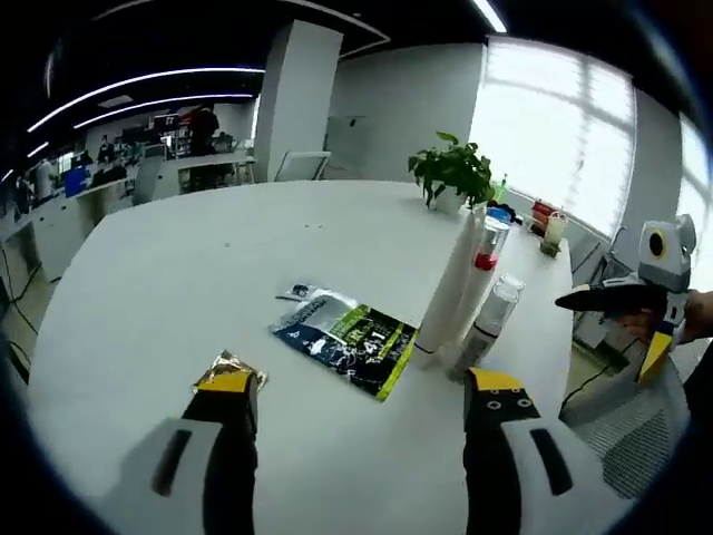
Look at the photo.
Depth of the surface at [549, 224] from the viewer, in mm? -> 708mm
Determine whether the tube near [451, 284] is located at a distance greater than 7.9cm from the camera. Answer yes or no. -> Yes
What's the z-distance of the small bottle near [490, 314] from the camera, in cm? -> 18.5cm
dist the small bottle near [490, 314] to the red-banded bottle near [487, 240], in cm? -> 7.8cm
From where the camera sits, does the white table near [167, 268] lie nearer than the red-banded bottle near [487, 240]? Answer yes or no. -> No
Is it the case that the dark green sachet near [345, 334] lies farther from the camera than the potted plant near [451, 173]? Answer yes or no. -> No
